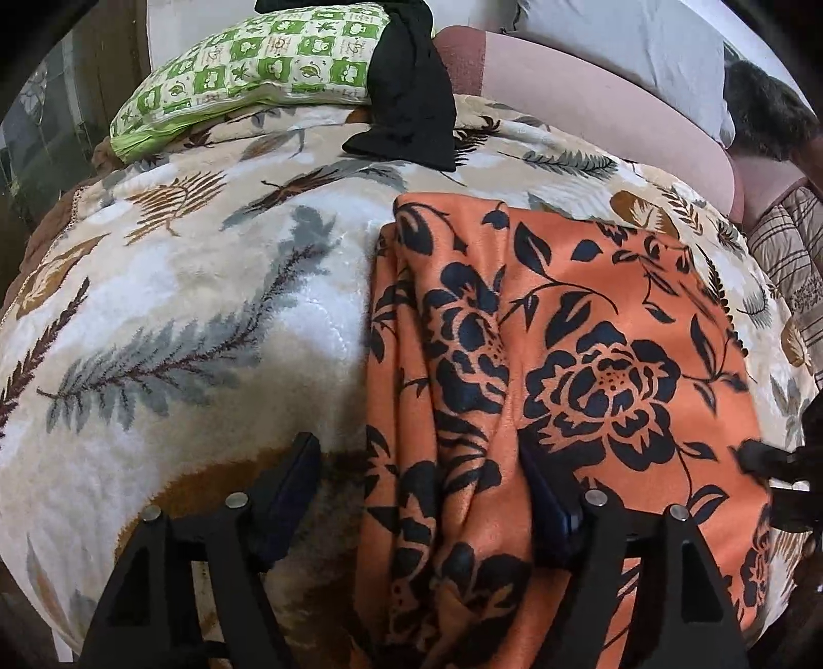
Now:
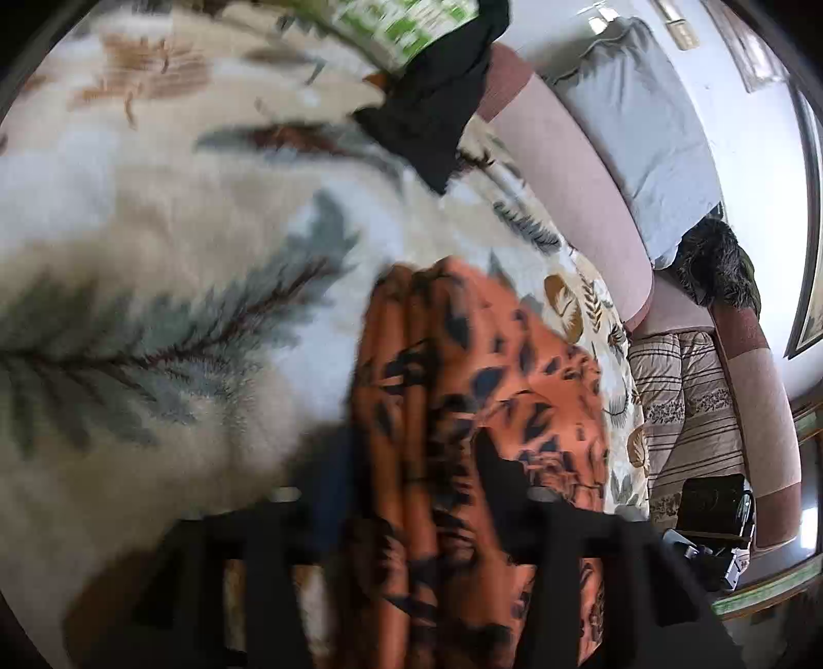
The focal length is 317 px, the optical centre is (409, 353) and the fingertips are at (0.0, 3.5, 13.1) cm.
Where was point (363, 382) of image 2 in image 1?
[370, 321]
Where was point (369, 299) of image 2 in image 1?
[368, 263]
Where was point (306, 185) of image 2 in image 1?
[289, 208]
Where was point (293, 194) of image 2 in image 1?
[280, 218]
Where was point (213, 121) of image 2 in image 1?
[232, 207]
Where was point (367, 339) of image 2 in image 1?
[368, 290]
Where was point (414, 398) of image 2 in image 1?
[401, 316]
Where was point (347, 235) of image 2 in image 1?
[325, 225]
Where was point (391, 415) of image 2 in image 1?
[381, 337]
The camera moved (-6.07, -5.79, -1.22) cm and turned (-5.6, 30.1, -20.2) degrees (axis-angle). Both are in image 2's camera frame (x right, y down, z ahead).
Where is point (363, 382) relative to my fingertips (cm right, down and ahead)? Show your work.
Match in image 1: (370, 321)
Lens distortion: small
With the camera's turn undone = (370, 321) rotated by (5.6, -30.1, 20.2) degrees = (196, 229)
Shift in x = 196 - 363 = -167 px
Pixels from centre = 196 - 409 = -213 px
Depth = (focal length * move right - pixels from centre * move ahead) / shift = (317 * (-6.07) - (-213) * (-1.22)) / (-167) = (-1924.19 - 259.86) / (-167) = -2184.05 / (-167) = 13.1 cm
Right of the camera = (x - centre x) * depth / focal length = (363 - 409) * 13.1 / 317 = -1.9 cm
Down from the camera = (y - centre y) * depth / focal length = (382 - 353) * 13.1 / 317 = 1.2 cm
Offset = (right, down, depth) - fingertips = (-1.9, 1.2, 13.1) - (0.0, 3.5, 13.1) = (-1.9, -2.3, 0.0) cm
Between the fingers? no
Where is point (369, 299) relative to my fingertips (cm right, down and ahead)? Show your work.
Match in image 1: (368, 263)
Lens distortion: small
With the camera's turn undone = (368, 263) rotated by (5.6, -30.1, 20.2) degrees = (219, 160)
Shift in x = 219 - 369 = -150 px
Pixels from centre = 219 - 409 = -190 px
Depth = (focal length * move right - pixels from centre * move ahead) / shift = (317 * (-6.07) - (-190) * (-1.22)) / (-150) = (-1924.19 - 231.8) / (-150) = -2155.99 / (-150) = 14.4 cm
Right of the camera = (x - centre x) * depth / focal length = (369 - 409) * 14.4 / 317 = -1.8 cm
Down from the camera = (y - centre y) * depth / focal length = (299 - 353) * 14.4 / 317 = -2.5 cm
Offset = (right, down, depth) - fingertips = (-1.8, -2.5, 14.4) - (0.0, 3.5, 13.1) = (-1.8, -6.0, 1.3) cm
Between the fingers? no
